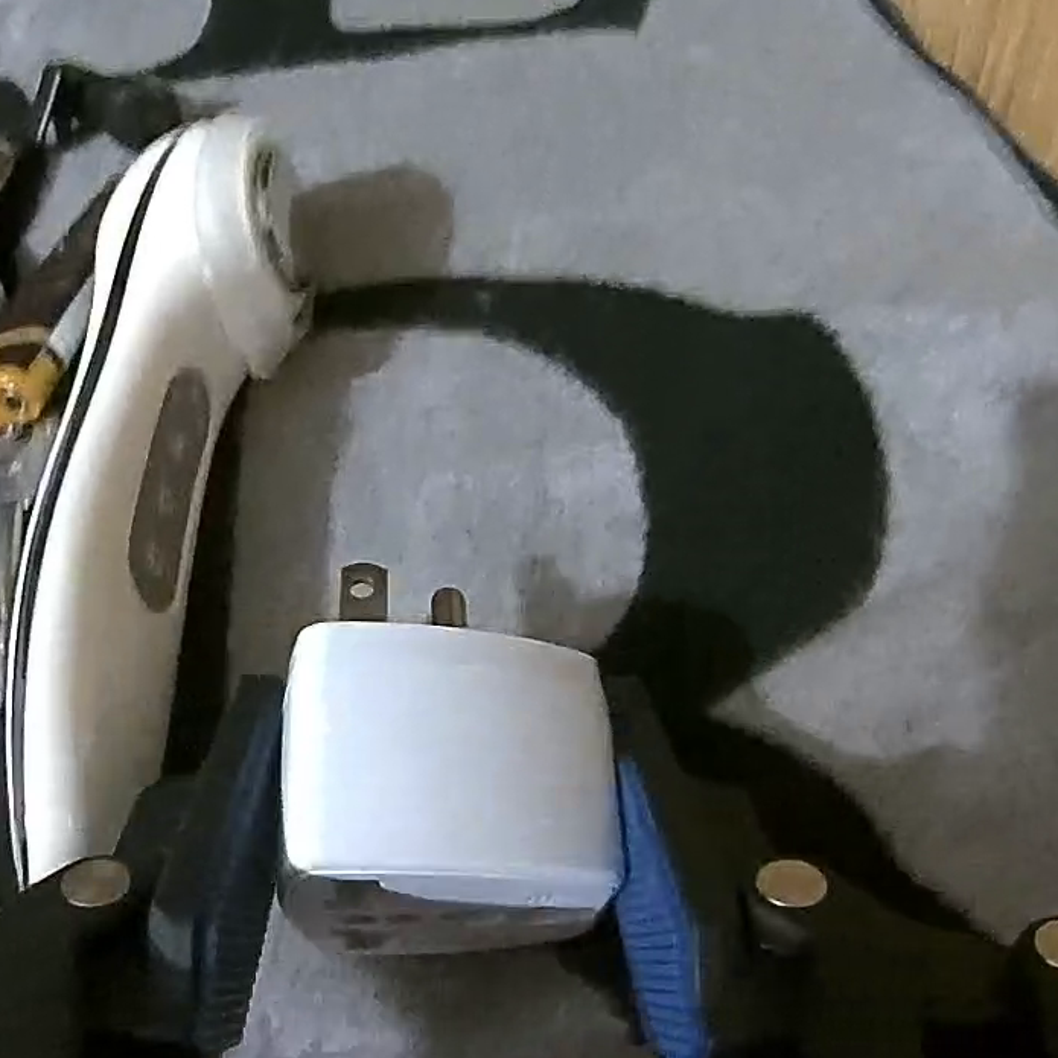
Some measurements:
the white plug adapter at [445, 763] width across	4 cm.
camera range to the white plug adapter at [445, 763]	9 cm.
